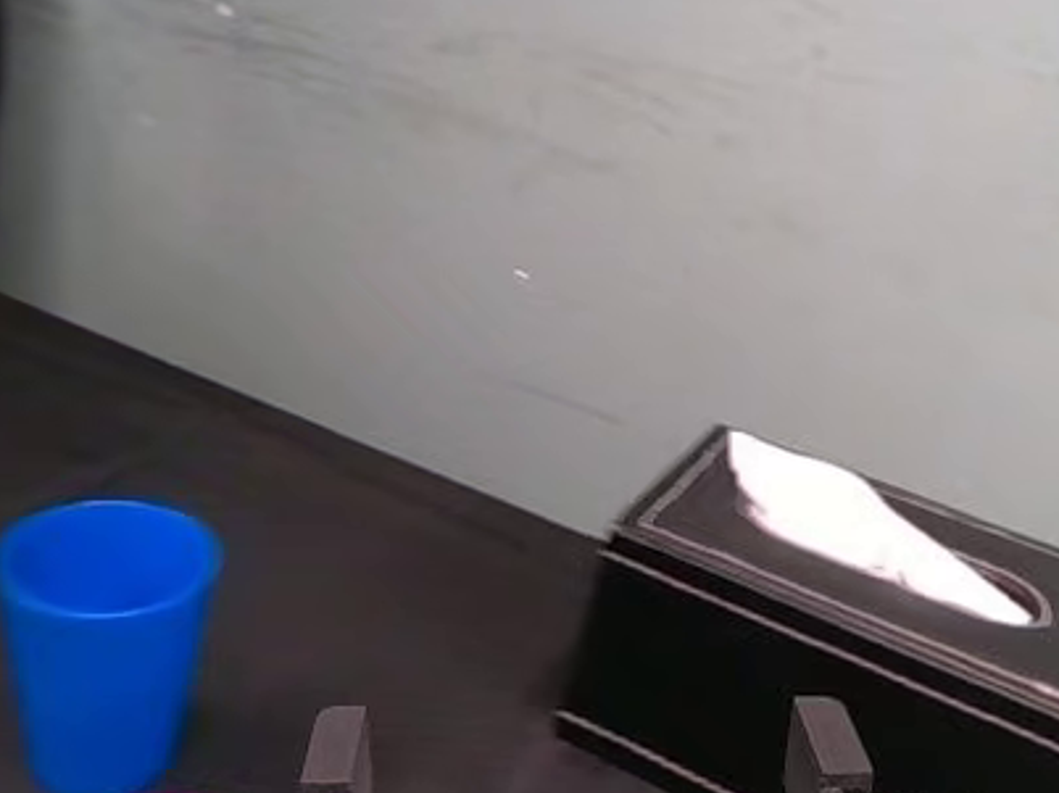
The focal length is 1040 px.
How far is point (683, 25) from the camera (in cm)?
69.5
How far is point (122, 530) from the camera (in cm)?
34.6
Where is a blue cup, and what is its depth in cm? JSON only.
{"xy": [101, 580], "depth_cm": 34.9}
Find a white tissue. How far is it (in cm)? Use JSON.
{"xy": [815, 507], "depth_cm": 38.0}
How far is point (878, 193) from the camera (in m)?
0.665
